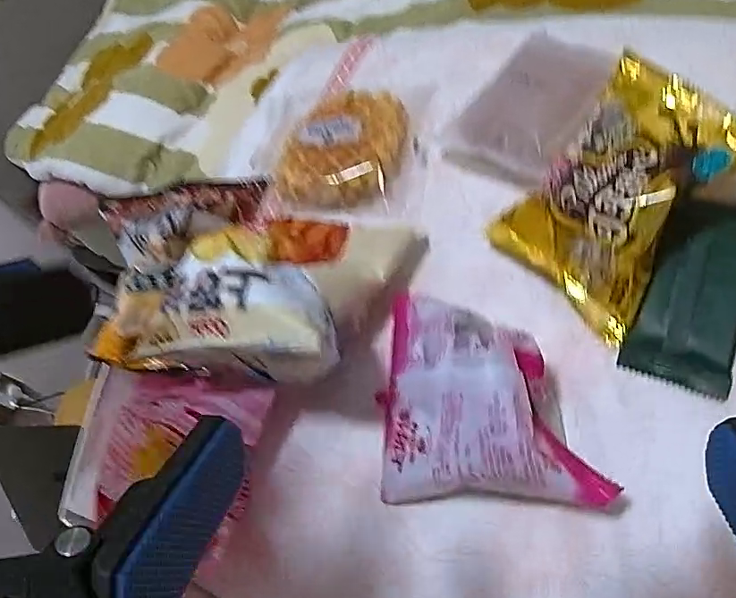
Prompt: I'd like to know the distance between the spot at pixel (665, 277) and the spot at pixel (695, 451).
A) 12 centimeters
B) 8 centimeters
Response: B) 8 centimeters

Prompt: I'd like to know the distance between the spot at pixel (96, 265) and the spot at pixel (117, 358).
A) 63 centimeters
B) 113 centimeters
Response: B) 113 centimeters

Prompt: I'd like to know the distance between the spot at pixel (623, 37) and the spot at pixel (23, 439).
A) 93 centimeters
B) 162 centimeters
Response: A) 93 centimeters

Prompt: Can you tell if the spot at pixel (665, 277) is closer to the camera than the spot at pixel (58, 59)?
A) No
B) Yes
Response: B) Yes

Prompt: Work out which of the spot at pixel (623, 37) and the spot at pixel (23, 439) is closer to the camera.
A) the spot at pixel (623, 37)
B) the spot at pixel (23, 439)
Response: A) the spot at pixel (623, 37)

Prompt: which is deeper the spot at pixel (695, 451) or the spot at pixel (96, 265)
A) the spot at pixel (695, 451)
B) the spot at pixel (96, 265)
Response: B) the spot at pixel (96, 265)

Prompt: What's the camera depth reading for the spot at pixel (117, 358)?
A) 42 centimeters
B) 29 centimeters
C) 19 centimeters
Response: B) 29 centimeters

